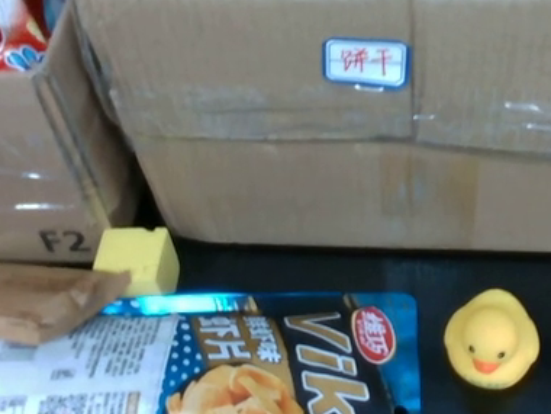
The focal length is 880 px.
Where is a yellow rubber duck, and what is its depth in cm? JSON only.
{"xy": [492, 337], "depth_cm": 42.6}
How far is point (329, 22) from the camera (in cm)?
37.5
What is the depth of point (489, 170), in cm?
44.6
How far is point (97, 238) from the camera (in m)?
0.491
